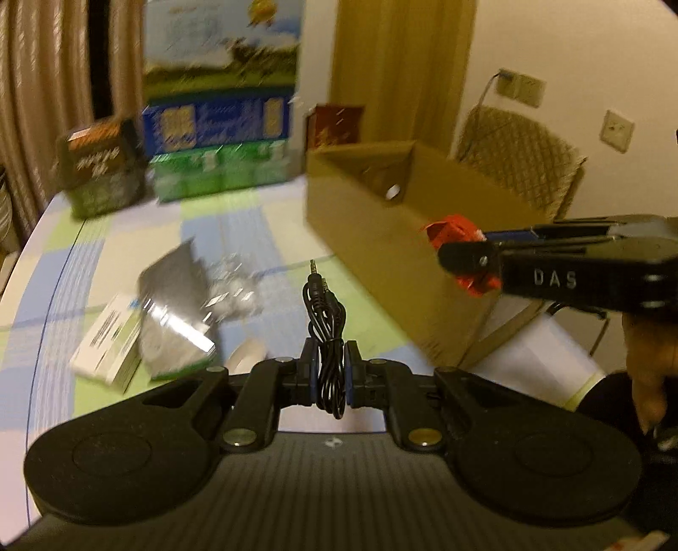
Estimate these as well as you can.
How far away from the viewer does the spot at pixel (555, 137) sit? about 0.636 meters
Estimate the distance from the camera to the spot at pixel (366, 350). about 0.342 meters
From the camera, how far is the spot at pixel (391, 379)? about 0.088 meters
